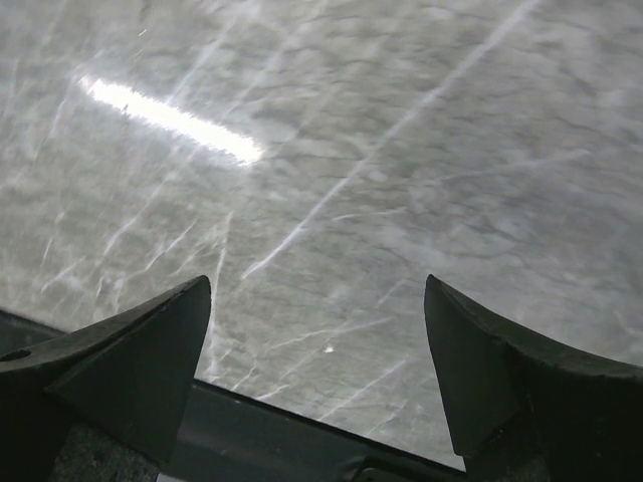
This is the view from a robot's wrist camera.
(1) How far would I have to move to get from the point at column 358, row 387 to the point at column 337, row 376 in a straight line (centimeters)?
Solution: 1.9
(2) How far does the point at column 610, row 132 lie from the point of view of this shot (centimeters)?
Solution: 21.7
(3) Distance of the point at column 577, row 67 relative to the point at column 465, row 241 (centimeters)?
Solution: 11.1
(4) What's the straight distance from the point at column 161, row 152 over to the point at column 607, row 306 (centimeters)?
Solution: 30.6
